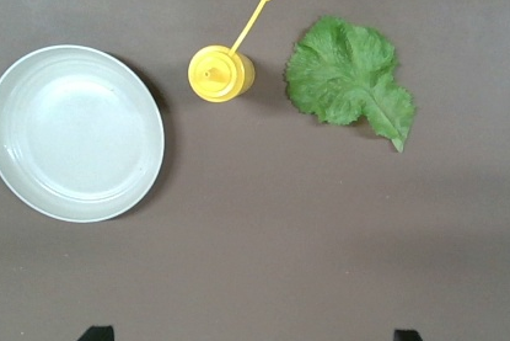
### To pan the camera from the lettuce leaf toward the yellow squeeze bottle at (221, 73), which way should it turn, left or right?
Left.

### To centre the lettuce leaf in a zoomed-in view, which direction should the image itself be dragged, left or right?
Left.

